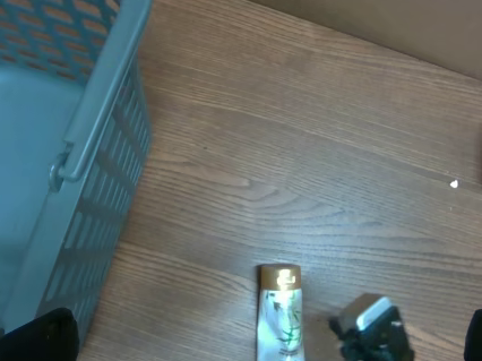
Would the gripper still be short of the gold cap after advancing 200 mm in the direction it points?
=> yes
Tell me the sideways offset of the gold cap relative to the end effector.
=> right 14 mm
